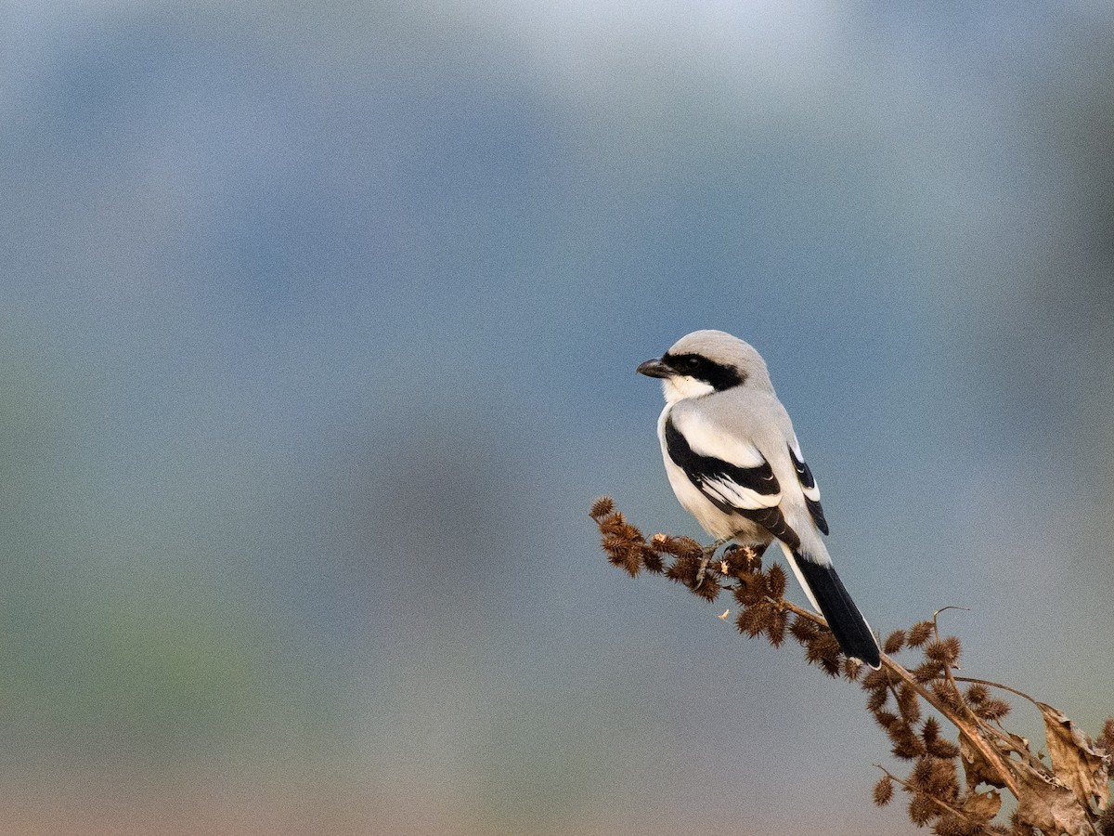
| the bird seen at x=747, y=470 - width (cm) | 7.3 |
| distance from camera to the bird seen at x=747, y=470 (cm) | 88.8 |
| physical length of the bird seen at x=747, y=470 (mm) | 215 |
